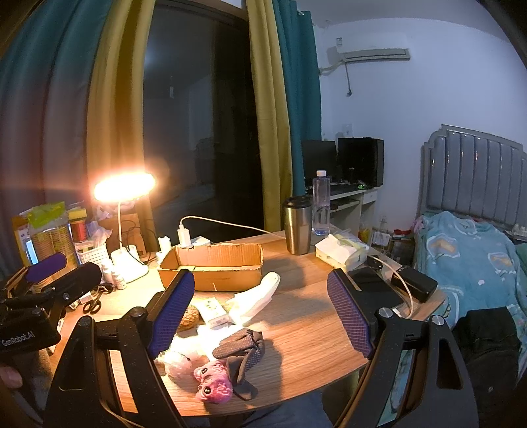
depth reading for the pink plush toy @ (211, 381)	8.1 inches
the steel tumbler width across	3.1 inches
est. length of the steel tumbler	7.0 inches
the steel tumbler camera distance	21.9 inches
